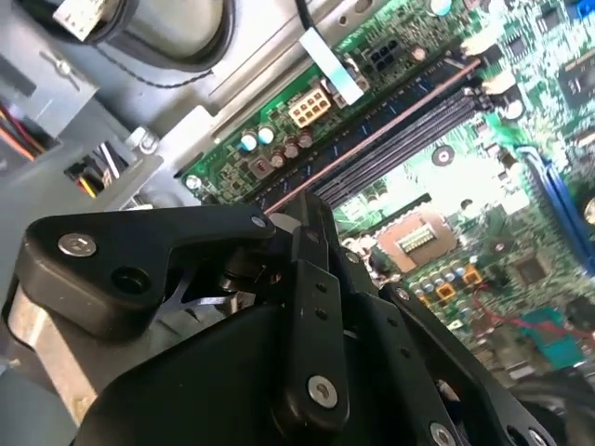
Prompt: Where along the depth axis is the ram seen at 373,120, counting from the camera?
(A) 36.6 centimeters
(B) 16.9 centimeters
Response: (B) 16.9 centimeters

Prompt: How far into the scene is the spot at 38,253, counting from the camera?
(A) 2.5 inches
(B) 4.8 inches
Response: (A) 2.5 inches

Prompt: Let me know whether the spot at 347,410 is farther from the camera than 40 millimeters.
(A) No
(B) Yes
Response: (B) Yes

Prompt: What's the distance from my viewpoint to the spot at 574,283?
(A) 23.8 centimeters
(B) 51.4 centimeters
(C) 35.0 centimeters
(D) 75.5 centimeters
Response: (A) 23.8 centimeters

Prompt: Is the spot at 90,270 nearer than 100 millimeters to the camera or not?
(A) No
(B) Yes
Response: (B) Yes

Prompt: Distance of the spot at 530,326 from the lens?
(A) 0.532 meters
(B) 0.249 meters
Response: (B) 0.249 meters

